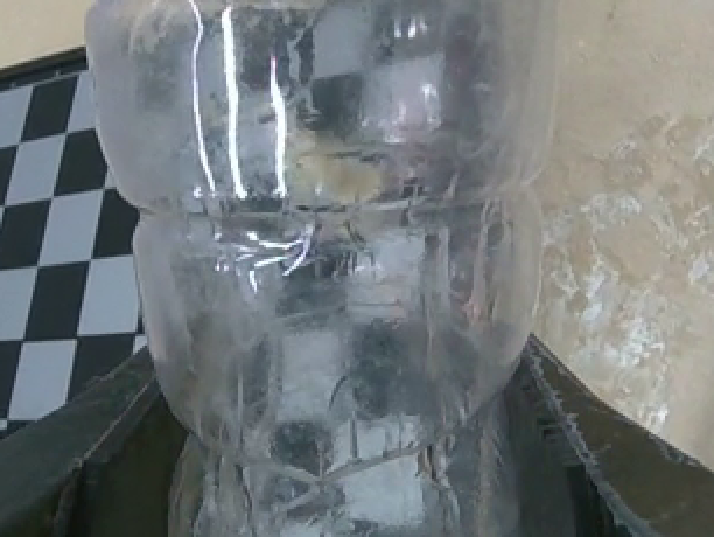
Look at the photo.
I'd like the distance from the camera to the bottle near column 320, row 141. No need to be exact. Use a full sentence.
The photo places the bottle near column 320, row 141 at a depth of 3in.
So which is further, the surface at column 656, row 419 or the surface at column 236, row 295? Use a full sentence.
Between the surface at column 656, row 419 and the surface at column 236, row 295, the object deeper in the scene is the surface at column 656, row 419.
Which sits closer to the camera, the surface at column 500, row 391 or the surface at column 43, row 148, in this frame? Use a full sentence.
Comparing the surface at column 500, row 391 with the surface at column 43, row 148, the nearer to the camera is the surface at column 500, row 391.
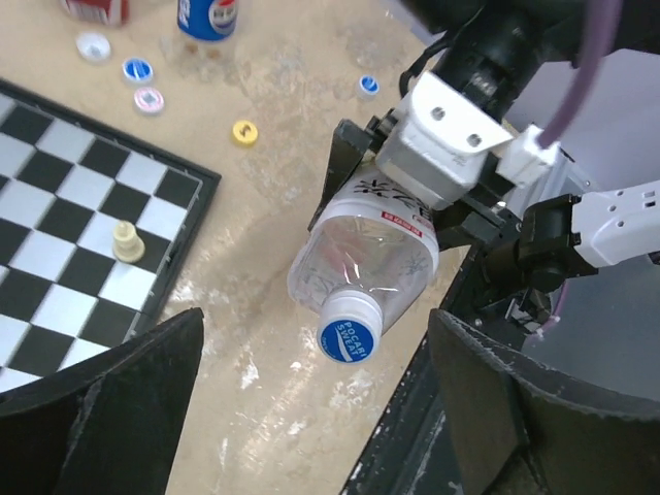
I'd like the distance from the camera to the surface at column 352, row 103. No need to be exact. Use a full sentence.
The photo places the surface at column 352, row 103 at a depth of 21in.
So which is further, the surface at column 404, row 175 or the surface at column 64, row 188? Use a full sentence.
Between the surface at column 404, row 175 and the surface at column 64, row 188, the object deeper in the scene is the surface at column 64, row 188.
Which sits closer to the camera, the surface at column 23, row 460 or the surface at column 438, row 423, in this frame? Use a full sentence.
Comparing the surface at column 23, row 460 with the surface at column 438, row 423, the nearer to the camera is the surface at column 23, row 460.
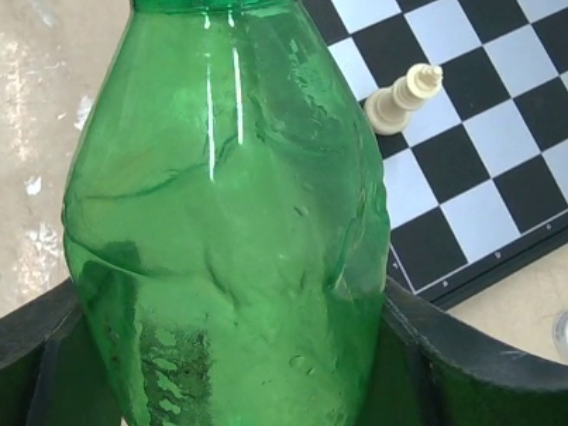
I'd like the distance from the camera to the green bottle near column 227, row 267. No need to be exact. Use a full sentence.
The photo places the green bottle near column 227, row 267 at a depth of 3in.
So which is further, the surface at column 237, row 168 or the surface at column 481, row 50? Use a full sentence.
Between the surface at column 237, row 168 and the surface at column 481, row 50, the object deeper in the scene is the surface at column 481, row 50.
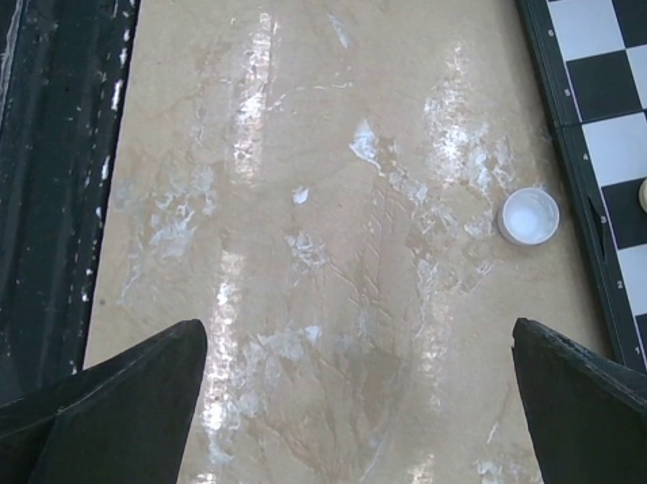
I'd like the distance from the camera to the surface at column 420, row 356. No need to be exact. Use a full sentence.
The photo places the surface at column 420, row 356 at a depth of 11in.
